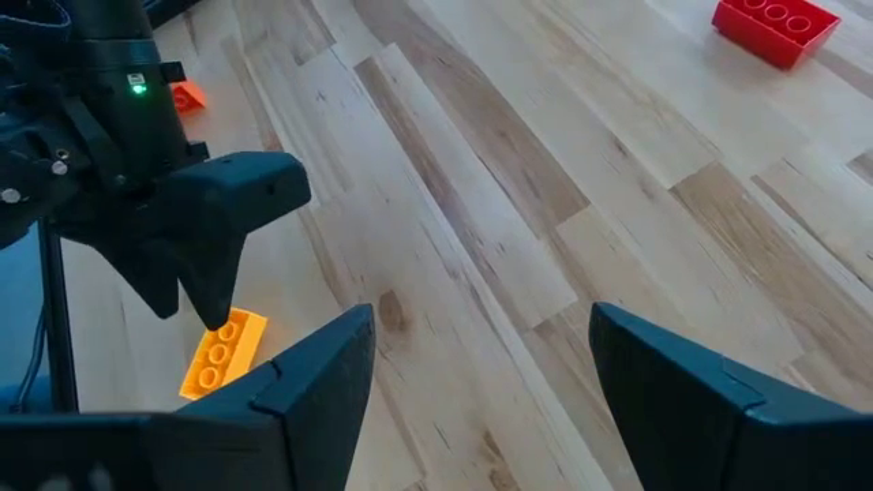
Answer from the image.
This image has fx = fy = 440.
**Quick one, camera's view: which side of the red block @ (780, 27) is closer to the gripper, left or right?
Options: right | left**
left

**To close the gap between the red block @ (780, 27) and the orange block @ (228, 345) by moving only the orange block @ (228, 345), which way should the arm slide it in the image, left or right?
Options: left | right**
right

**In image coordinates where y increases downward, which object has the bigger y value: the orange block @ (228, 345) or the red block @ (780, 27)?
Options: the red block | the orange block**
the orange block

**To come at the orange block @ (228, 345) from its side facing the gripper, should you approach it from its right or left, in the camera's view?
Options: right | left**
right

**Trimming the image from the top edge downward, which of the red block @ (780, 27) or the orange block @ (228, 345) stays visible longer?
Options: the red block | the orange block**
the orange block

